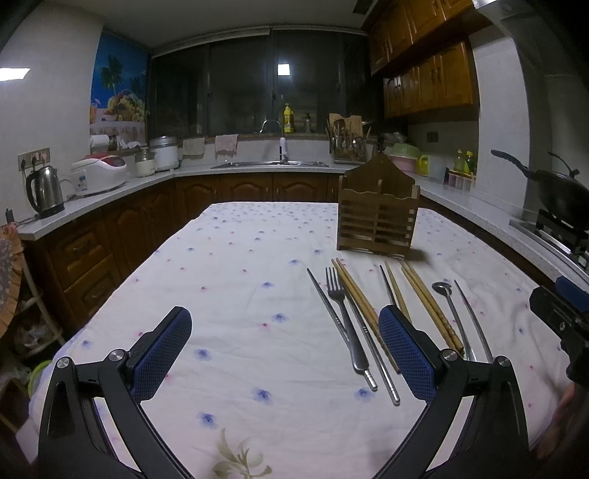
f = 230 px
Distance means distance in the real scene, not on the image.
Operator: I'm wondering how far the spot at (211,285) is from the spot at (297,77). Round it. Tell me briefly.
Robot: It's about 2.1 metres.
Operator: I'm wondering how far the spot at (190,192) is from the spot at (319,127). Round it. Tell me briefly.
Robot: It's about 1.3 metres.
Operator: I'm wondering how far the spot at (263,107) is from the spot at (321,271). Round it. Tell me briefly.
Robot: It's about 2.0 metres.
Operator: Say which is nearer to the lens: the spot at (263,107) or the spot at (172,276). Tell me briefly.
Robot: The spot at (172,276) is closer to the camera.
